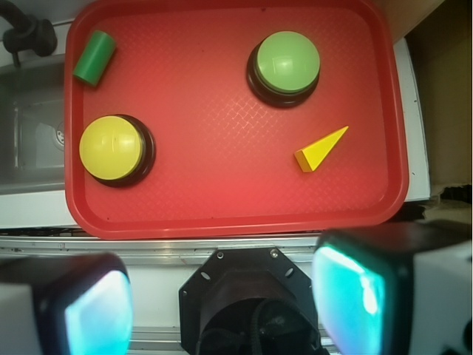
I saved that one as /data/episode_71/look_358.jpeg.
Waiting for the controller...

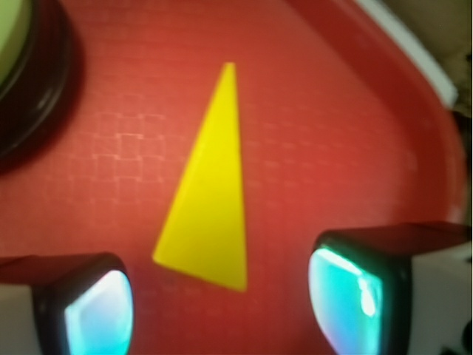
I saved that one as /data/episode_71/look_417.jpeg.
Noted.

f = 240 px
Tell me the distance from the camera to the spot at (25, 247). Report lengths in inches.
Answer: 3.3 inches
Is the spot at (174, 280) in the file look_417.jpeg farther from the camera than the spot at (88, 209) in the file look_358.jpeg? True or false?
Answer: false
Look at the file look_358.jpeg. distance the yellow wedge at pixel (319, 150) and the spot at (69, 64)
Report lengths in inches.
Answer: 12.5 inches
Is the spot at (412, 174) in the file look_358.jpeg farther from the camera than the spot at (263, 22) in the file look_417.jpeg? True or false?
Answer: true
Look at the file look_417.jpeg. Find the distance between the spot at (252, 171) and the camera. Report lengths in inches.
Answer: 4.0 inches
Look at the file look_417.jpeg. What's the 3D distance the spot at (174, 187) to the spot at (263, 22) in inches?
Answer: 3.5 inches
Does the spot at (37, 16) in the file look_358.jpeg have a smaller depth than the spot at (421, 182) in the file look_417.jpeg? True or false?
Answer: false
